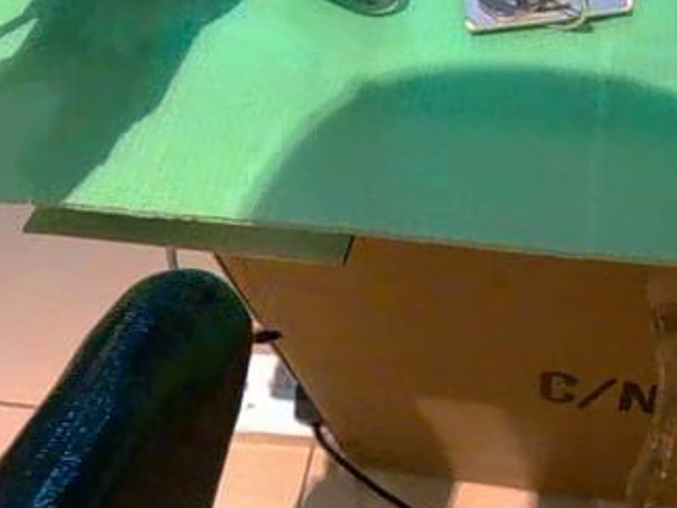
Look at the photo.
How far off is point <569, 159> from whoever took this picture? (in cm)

I'd say 21.7 cm.

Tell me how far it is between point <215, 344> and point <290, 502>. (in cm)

They're about 68.7 cm apart.

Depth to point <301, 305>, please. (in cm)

Maybe 45.8 cm.

